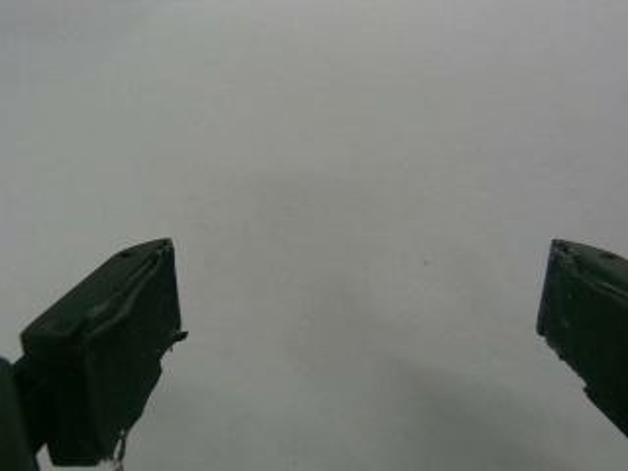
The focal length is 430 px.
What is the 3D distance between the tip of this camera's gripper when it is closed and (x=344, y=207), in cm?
6.4

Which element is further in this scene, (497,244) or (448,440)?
(497,244)

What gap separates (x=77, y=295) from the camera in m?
0.071

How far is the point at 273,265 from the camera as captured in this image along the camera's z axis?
159mm

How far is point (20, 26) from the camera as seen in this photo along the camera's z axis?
25.4 cm

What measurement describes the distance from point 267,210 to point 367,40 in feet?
0.416

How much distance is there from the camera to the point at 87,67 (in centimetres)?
23.0

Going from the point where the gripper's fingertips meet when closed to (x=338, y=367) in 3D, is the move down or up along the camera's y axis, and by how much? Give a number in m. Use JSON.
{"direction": "down", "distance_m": 0.037}

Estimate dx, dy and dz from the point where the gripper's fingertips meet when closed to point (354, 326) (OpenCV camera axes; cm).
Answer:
(0.3, 2.5, 3.4)

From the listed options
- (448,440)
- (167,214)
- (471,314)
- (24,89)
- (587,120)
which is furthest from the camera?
(24,89)

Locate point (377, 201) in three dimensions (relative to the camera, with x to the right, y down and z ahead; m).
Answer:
(0.026, -0.014, 0.174)

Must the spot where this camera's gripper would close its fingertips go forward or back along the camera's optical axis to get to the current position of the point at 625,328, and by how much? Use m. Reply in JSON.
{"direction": "back", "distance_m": 0.043}

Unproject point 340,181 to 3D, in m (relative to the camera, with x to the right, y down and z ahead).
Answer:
(0.011, -0.023, 0.180)

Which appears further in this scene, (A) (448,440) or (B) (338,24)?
(B) (338,24)

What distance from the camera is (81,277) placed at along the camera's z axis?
0.519 feet

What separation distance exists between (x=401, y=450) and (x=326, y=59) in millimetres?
189

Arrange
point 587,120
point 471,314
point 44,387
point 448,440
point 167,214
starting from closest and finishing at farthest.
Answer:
point 44,387 < point 448,440 < point 471,314 < point 167,214 < point 587,120

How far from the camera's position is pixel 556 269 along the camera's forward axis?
0.284 feet

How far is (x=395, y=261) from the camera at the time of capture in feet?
0.521

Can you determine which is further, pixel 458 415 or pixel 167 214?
pixel 167 214

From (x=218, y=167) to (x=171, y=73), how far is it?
0.247 ft

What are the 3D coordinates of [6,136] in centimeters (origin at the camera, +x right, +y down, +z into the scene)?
(-14.4, -4.6, 20.1)

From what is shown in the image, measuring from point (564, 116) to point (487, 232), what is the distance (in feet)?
0.267

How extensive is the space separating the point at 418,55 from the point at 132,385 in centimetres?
21.5

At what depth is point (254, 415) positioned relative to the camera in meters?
0.131

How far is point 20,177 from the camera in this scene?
18.6 centimetres

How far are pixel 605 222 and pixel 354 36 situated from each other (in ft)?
0.523
